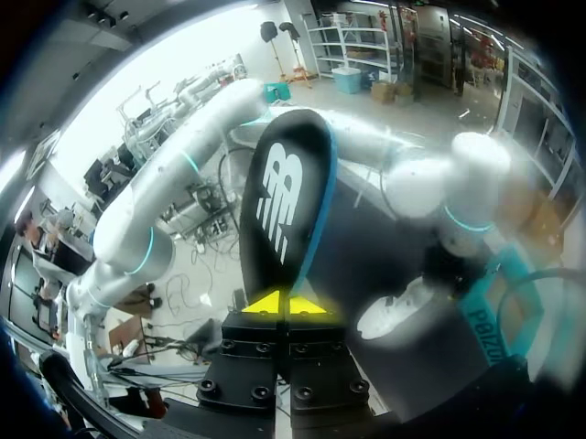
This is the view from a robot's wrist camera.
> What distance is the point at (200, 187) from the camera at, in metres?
2.25 metres
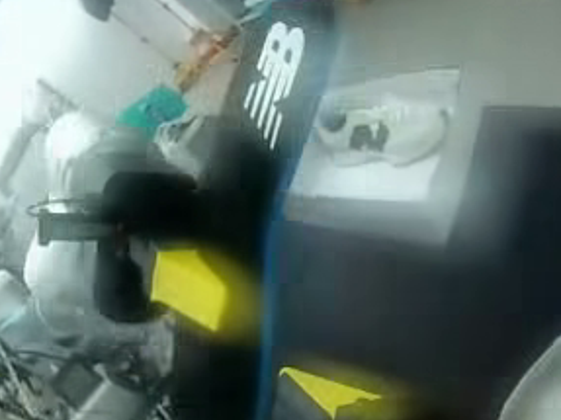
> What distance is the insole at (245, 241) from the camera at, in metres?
0.16 metres
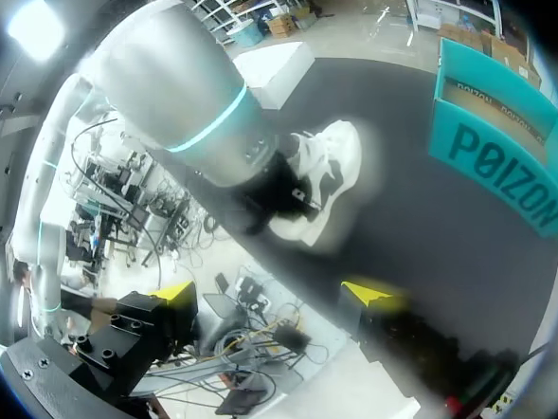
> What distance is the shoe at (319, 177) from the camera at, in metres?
0.34 metres
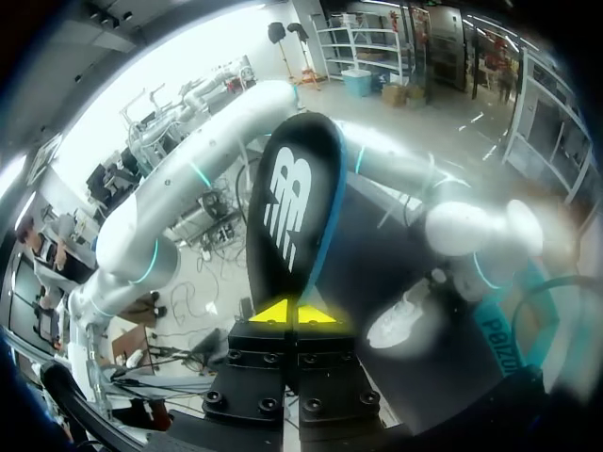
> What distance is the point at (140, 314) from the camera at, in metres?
1.43 metres
